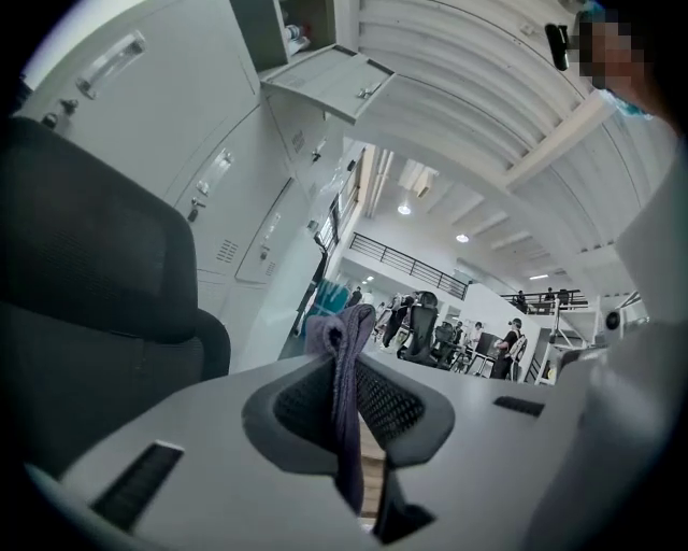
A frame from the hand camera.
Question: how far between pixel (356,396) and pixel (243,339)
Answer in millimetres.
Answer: Best guess: 836 millimetres.

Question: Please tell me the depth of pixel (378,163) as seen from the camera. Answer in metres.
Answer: 4.743 metres, roughly.

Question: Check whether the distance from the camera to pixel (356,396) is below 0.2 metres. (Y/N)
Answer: Y

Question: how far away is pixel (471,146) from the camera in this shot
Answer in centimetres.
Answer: 119.4 centimetres.

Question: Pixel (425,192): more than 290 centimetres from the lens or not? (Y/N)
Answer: Y

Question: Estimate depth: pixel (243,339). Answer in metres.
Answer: Maybe 0.709 metres.

